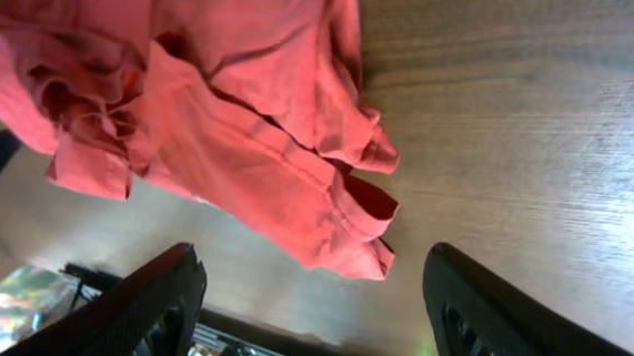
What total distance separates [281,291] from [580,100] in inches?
12.59

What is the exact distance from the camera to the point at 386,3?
18.3cm

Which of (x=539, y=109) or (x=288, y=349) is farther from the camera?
(x=288, y=349)

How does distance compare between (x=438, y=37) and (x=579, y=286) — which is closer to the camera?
(x=438, y=37)

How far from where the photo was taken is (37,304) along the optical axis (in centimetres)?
217.9

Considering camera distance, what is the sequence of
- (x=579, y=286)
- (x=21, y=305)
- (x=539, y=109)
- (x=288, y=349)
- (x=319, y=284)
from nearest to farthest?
(x=539, y=109) → (x=579, y=286) → (x=319, y=284) → (x=288, y=349) → (x=21, y=305)

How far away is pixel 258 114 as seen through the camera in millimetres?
214

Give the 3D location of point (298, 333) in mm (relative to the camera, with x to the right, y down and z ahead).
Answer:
(-23, 185, 432)

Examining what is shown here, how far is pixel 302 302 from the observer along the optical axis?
15.27 inches

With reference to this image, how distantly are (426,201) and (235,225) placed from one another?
0.649 ft

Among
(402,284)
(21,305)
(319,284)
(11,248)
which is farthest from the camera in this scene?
(21,305)

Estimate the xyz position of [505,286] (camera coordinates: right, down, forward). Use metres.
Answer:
(0.039, 0.023, 0.075)

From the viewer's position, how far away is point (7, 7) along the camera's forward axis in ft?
0.921

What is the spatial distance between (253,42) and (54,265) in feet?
2.732

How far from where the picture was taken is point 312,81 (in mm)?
185

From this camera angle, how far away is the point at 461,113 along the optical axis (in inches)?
7.80

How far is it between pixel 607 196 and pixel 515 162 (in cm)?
4.7

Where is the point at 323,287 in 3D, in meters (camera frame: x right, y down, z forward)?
(0.006, 0.107, 0.353)

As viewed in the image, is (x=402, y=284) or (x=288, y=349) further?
(x=288, y=349)

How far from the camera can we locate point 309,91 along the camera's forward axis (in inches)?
7.36

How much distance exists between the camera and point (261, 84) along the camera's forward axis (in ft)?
0.652

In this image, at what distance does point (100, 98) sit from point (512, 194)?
0.959 feet

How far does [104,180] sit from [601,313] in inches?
14.75
